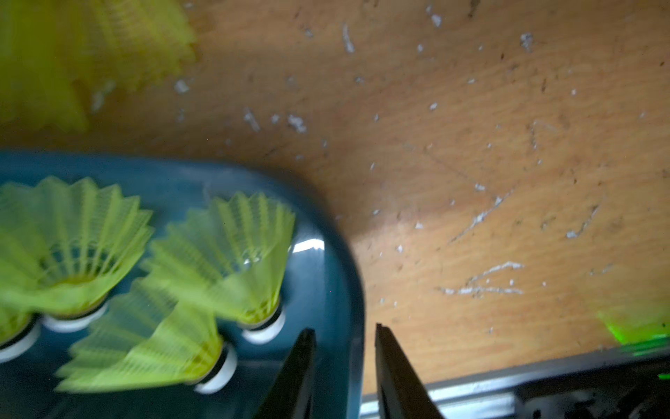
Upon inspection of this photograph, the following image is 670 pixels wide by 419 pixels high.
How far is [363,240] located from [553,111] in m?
0.121

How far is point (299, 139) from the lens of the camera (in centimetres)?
12.9

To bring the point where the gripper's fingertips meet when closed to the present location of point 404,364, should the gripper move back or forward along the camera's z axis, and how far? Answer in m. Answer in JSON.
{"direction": "back", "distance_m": 0.020}

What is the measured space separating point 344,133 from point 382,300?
10.4 cm

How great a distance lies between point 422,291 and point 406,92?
0.116m

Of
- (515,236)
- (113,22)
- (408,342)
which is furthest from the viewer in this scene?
(408,342)

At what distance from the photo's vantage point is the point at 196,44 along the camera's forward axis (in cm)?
11.5

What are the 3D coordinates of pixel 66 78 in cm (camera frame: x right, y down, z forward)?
(-13.5, -6.1, 11.8)

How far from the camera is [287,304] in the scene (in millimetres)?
141

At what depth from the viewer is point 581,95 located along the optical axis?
122 mm

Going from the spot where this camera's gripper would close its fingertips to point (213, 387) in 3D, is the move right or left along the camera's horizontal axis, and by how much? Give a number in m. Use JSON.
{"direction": "left", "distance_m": 0.072}

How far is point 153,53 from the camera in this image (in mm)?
115

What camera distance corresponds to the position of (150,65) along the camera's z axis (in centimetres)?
11.7

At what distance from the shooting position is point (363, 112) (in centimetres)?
12.5

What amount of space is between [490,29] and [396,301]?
0.151 metres

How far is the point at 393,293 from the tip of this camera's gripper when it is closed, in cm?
7.3

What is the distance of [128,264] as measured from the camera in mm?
122

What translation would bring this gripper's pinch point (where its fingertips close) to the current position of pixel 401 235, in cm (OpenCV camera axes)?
(4.0, -3.5, 5.0)

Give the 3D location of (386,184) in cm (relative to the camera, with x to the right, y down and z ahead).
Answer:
(2.9, -1.3, 13.6)

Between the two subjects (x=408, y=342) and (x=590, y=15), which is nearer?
(x=590, y=15)

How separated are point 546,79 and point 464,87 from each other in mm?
42

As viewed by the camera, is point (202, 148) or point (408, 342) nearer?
point (202, 148)

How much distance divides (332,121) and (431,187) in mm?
66

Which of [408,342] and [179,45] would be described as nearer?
[179,45]

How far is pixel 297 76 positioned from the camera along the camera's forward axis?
0.120m

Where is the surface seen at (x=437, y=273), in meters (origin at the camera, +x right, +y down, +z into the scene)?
(0.066, 0.040, 0.153)

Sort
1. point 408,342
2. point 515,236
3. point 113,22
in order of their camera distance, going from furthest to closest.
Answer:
1. point 408,342
2. point 515,236
3. point 113,22
